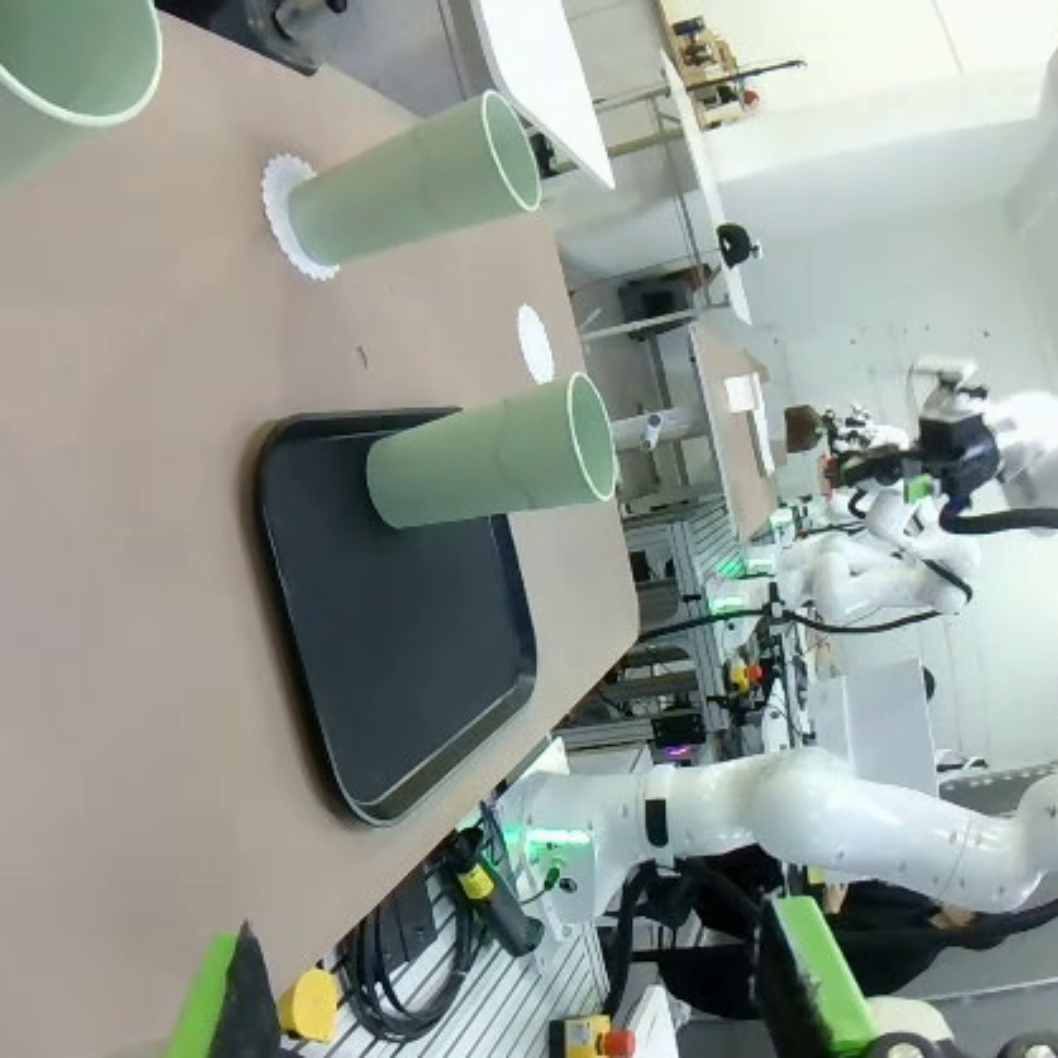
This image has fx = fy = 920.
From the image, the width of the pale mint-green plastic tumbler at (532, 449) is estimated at 2.8 inches.
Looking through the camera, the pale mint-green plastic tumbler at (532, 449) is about 22.1 inches away.
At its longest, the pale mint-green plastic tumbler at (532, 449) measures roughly 6.6 inches.
